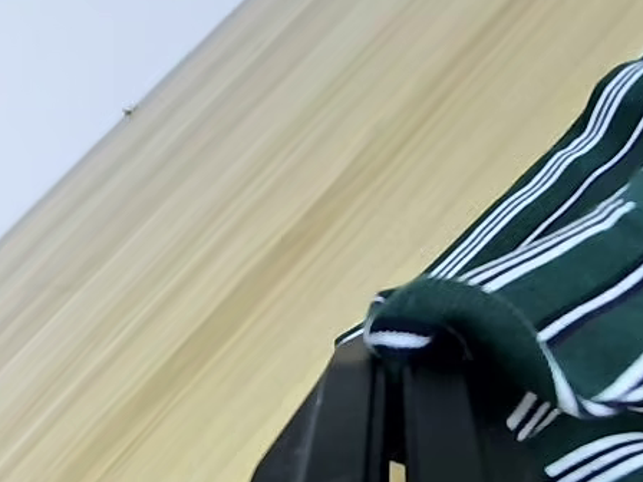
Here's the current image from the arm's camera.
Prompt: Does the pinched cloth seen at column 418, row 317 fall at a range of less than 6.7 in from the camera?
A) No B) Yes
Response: B

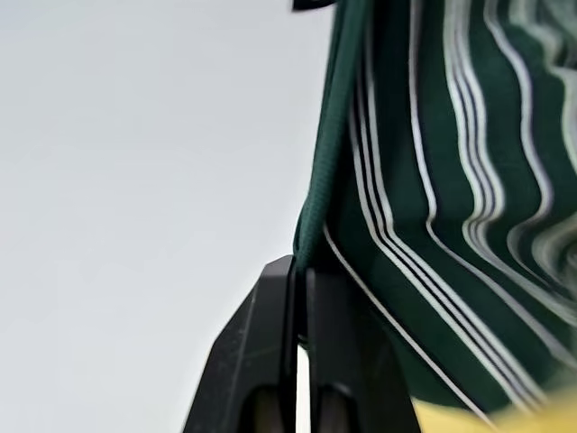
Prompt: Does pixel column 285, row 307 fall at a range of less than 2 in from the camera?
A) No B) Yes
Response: A

